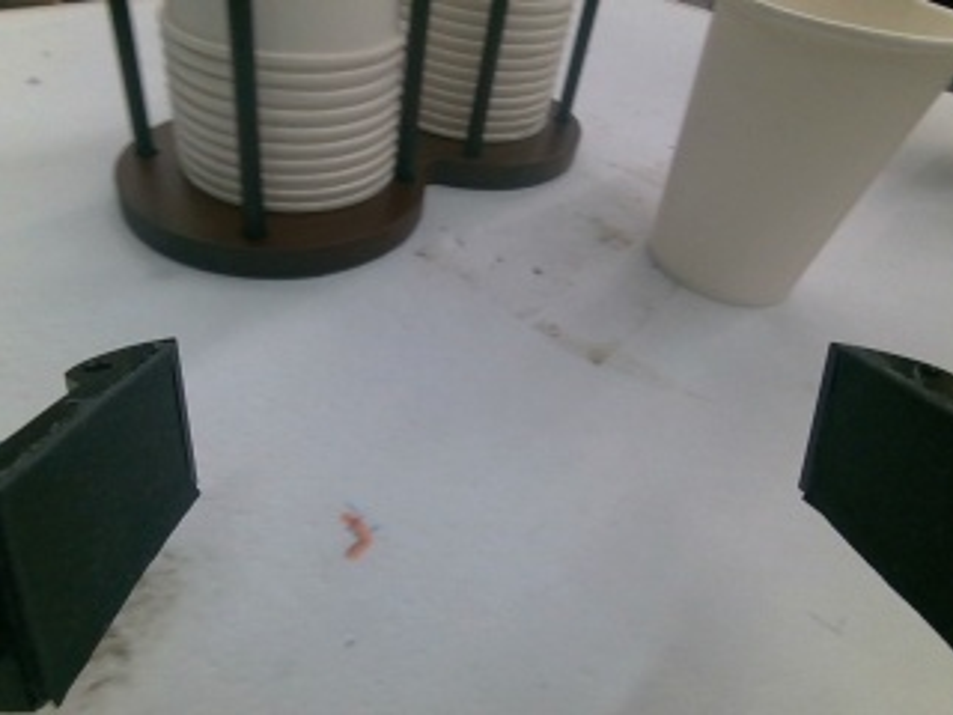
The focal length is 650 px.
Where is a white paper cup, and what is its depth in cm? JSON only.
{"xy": [826, 72], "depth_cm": 17.0}
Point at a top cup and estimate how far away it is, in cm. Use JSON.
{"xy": [326, 37], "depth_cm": 17.9}
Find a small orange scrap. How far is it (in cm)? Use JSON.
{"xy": [352, 519], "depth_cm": 14.2}
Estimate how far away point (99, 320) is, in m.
0.177
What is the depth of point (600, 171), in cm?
29.4
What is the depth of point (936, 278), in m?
0.263
